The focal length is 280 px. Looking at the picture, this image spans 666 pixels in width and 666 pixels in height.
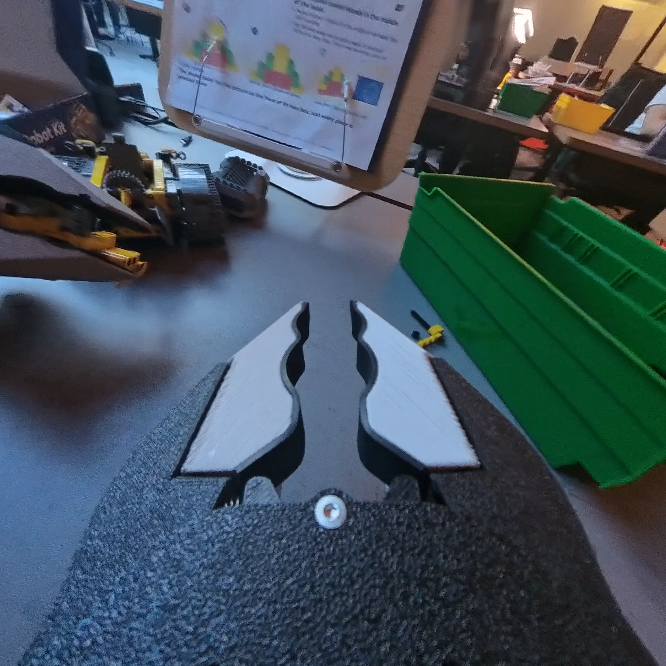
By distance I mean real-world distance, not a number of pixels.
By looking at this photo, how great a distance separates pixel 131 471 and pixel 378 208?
0.48 m

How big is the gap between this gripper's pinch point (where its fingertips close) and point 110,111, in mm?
591

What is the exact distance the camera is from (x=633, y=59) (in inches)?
136.31

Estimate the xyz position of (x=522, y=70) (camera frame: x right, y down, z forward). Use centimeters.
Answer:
(201.4, -278.3, 296.3)

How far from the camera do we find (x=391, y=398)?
3.17 inches

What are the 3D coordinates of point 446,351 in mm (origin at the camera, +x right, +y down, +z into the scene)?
(111, 18, 274)

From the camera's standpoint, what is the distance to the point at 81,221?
16.1 centimetres

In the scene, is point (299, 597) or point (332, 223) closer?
point (299, 597)

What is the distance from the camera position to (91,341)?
0.21m

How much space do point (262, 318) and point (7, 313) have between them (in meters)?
0.19

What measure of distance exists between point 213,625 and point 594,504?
0.27 meters

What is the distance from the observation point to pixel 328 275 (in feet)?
1.05

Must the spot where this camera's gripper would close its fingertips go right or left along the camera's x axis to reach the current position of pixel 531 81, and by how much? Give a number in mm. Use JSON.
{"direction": "right", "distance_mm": 1010}

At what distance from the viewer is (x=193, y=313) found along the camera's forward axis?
0.25m

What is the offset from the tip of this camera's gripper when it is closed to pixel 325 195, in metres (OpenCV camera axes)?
(-0.011, -0.206, 0.294)

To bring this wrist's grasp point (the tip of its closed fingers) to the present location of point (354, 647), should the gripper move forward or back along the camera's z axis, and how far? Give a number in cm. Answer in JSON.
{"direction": "back", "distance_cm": 11.5}

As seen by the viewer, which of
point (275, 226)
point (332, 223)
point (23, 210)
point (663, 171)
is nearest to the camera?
point (23, 210)

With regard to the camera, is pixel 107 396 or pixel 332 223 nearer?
pixel 107 396

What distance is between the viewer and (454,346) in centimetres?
28.0

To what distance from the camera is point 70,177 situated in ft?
0.53

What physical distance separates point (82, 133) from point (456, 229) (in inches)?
20.09

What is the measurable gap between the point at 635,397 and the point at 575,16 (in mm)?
6123

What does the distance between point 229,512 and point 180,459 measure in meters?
0.02

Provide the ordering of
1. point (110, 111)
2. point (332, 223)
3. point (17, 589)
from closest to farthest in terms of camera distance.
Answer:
point (17, 589), point (332, 223), point (110, 111)

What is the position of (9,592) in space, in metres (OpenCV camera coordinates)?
(-0.143, 0.115, 0.124)

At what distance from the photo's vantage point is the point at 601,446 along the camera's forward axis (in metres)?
0.17

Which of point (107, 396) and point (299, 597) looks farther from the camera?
point (107, 396)
